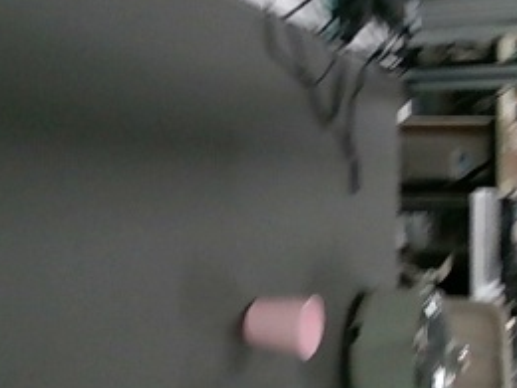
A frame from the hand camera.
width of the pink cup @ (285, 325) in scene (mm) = 70
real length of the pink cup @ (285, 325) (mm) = 105
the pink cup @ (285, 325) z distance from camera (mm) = 995
